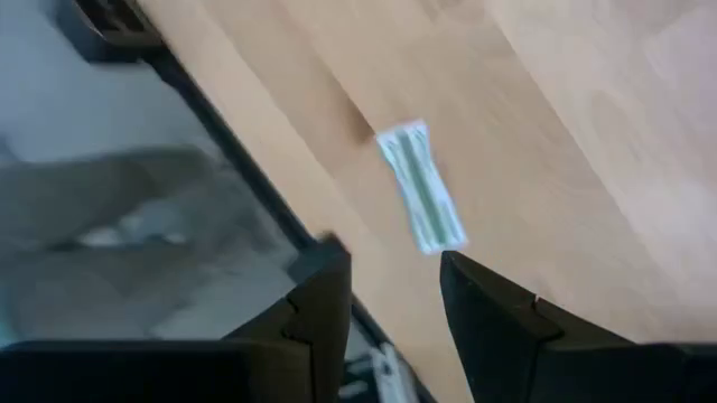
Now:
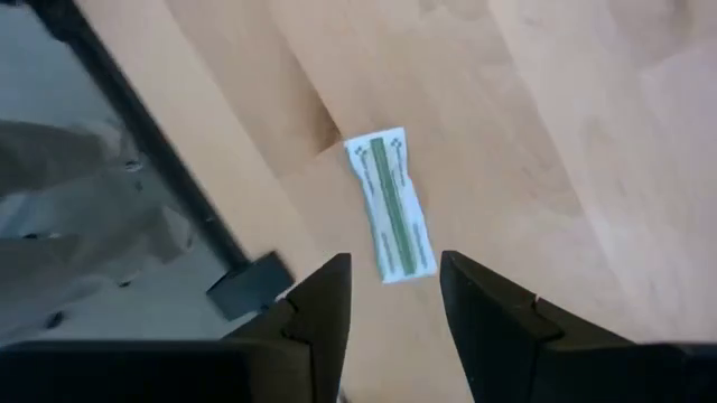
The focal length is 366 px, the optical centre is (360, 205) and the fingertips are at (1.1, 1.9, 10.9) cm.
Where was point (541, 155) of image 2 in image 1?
[551, 131]
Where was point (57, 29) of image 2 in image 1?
[164, 75]
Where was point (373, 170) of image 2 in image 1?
[403, 160]
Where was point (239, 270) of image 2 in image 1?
[306, 249]
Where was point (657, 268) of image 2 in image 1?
[683, 226]
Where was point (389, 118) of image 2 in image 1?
[410, 112]
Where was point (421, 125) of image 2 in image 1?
[439, 116]
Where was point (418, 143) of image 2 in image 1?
[437, 132]
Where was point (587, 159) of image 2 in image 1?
[596, 129]
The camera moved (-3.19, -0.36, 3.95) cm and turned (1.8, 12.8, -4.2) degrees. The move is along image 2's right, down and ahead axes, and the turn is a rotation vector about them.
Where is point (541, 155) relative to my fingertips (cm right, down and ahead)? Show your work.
Same point in image 1: (551, 131)
Lens distortion: small
Without the rotation = (551, 131) rotated by (-1.8, -12.8, 4.2) degrees = (460, 159)
Shift in x = 460 − 541 = -81 px
Pixels from centre = 460 − 360 = 100 px
Depth = (focal length × move right − pixels from centre × move ahead) ÷ shift = (366 × (-3.19) − 100 × 3.95) ÷ (-81) = (-1167.54 − 395) ÷ (-81) = -1562.54 ÷ (-81) = 19.3 cm
Right of the camera = (x − centre x) × depth ÷ focal length = (541 − 360) × 19.3 ÷ 366 = 9.5 cm
Down from the camera = (y − centre y) × depth ÷ focal length = (155 − 205) × 19.3 ÷ 366 = -2.6 cm
From the fingertips = (right, down, depth) − fingertips = (9.5, -2.6, 19.3) − (1.1, 1.9, 10.9) = (8.4, -4.5, 8.4) cm
Between the fingers? no
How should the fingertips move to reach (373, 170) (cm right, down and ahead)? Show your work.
Same point in image 1: (403, 160)
Lens distortion: small
Without the rotation = (403, 160) rotated by (-1.8, -12.8, 4.2) degrees = (324, 172)
Shift in x = 324 − 373 = -49 px
Pixels from centre = 324 − 360 = -36 px
Depth = (focal length × move right − pixels from centre × move ahead) ÷ shift = (366 × (-3.19) − (-36) × 3.95) ÷ (-49) = (-1167.54 − (-142.2)) ÷ (-49) = -1025.34 ÷ (-49) = 20.9 cm
Right of the camera = (x − centre x) × depth ÷ focal length = (373 − 360) × 20.9 ÷ 366 = 0.7 cm
Down from the camera = (y − centre y) × depth ÷ focal length = (170 − 205) × 20.9 ÷ 366 = -2.0 cm
From the fingertips = (right, down, depth) − fingertips = (0.7, -2.0, 20.9) − (1.1, 1.9, 10.9) = (-0.4, -3.9, 10.0) cm
Between the fingers? no
